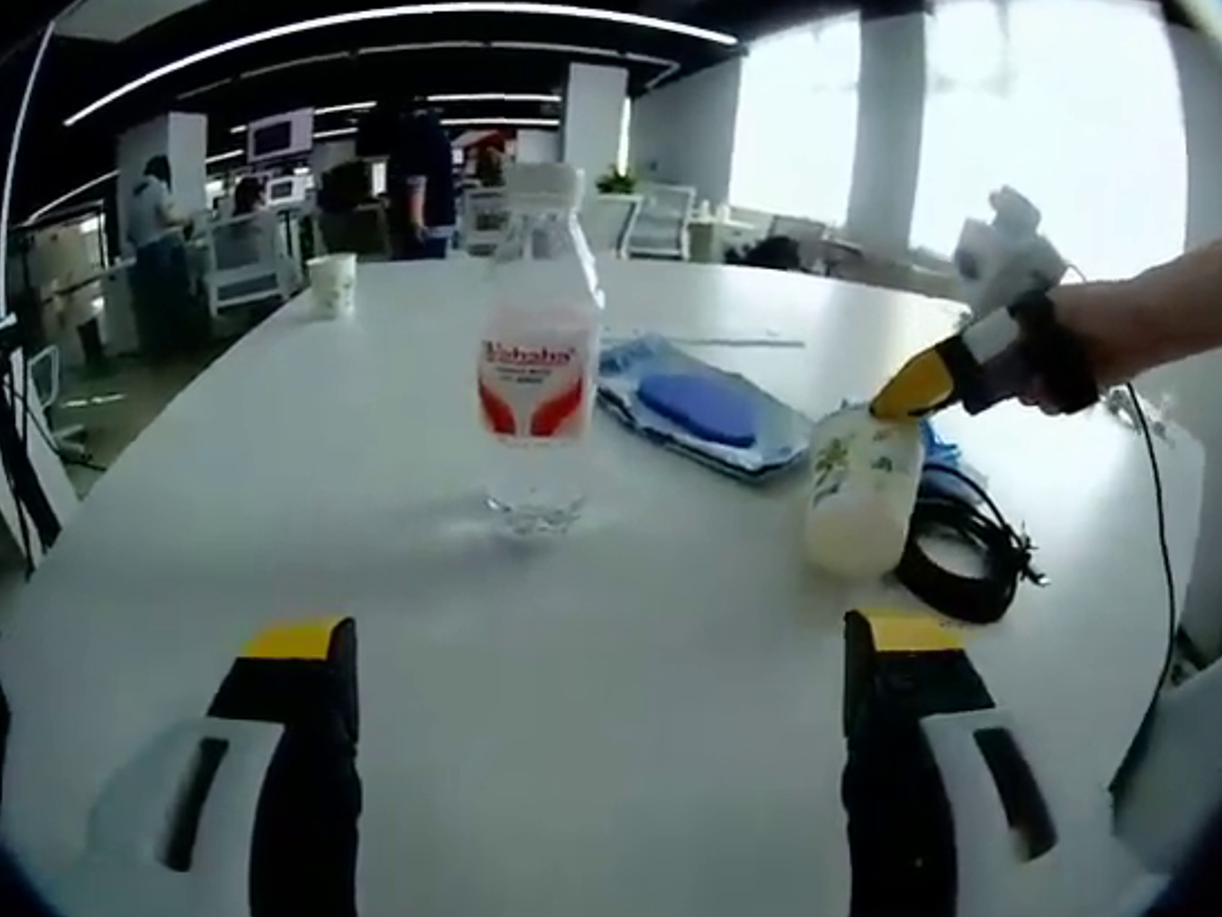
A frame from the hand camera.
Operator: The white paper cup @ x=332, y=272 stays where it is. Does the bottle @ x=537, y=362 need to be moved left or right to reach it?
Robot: left
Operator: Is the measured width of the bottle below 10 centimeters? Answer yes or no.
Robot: yes
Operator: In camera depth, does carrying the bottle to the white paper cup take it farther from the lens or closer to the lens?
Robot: farther
